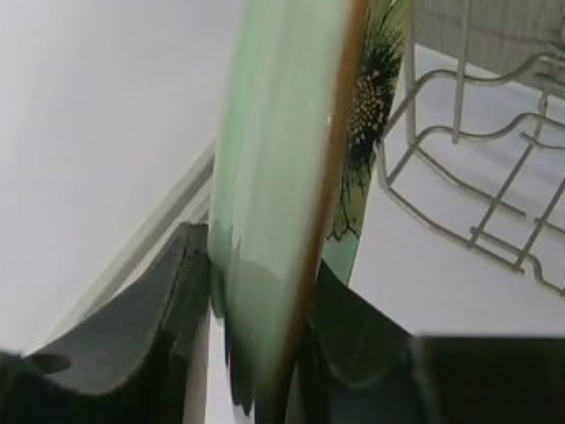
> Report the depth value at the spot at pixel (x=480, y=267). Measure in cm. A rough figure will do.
42
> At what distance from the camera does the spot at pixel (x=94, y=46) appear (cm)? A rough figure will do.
36
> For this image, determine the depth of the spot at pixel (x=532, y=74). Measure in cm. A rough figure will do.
38
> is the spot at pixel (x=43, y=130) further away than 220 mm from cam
yes
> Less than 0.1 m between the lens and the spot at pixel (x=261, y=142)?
yes
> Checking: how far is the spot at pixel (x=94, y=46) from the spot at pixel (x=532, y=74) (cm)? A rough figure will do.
26
